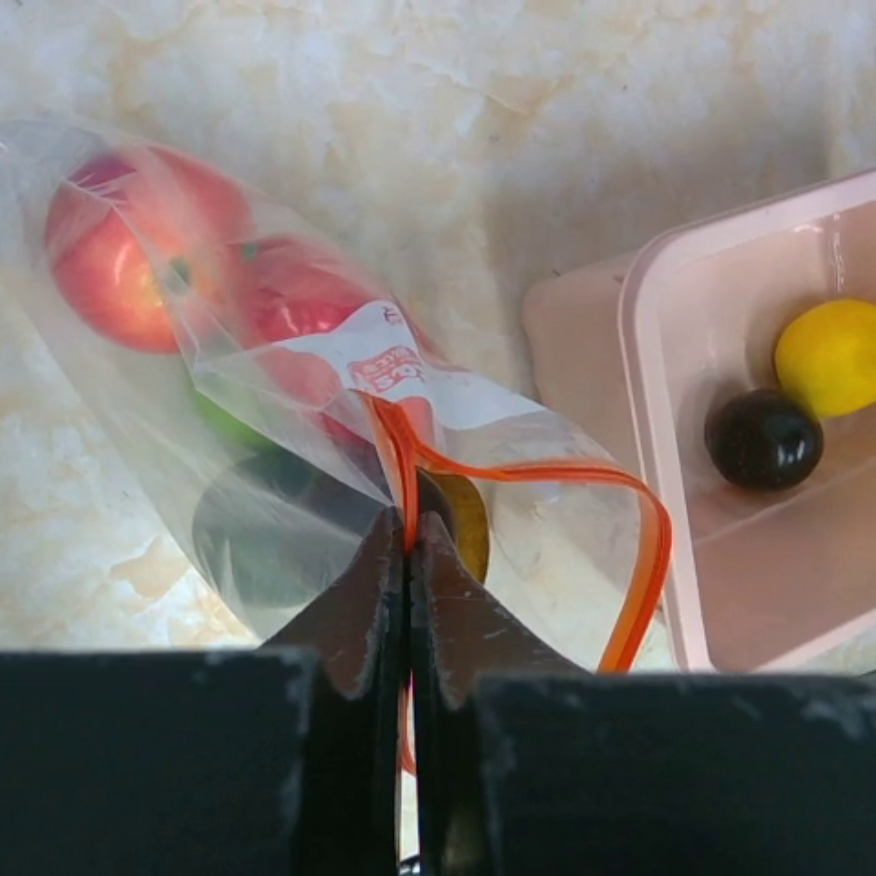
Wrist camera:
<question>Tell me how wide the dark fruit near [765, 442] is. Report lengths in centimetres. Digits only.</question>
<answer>6.5</answer>
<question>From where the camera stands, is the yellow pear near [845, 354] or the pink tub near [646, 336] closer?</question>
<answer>pink tub</answer>
